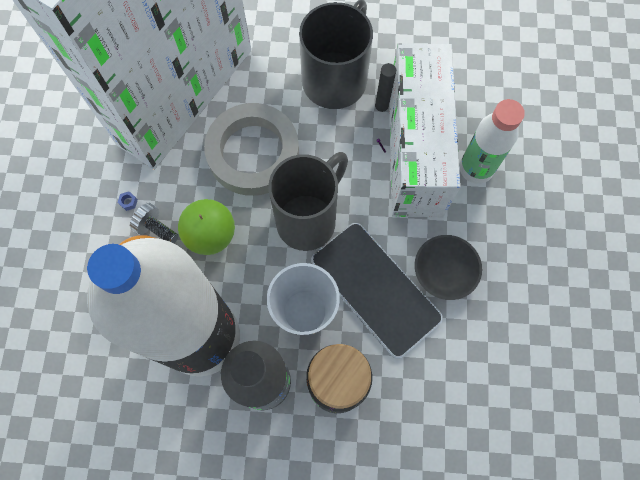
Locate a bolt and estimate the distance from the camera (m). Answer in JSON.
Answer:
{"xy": [151, 223], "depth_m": 0.697}

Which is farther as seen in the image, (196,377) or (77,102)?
(77,102)

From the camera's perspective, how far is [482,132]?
65.0cm

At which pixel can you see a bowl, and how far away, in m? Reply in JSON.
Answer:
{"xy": [448, 267], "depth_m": 0.704}

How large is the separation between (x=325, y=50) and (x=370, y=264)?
293 mm

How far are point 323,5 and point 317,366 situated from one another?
1.358ft

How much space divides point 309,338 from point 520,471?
266mm

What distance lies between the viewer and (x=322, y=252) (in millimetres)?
706

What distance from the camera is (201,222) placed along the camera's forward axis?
2.175 ft

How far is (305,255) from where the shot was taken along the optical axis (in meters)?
0.713

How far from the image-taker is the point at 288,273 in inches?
25.03

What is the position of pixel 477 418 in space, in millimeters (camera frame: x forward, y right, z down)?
(657, 172, 195)

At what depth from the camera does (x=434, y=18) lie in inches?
32.01

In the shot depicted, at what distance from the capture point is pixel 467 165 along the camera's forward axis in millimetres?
716

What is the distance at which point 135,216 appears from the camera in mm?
689

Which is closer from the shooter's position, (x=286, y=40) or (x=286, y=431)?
(x=286, y=431)

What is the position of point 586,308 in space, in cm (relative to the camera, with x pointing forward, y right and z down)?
(69.4, 30.7, 7.9)

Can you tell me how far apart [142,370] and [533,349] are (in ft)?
1.444

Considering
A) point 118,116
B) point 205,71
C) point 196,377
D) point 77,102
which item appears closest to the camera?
point 118,116
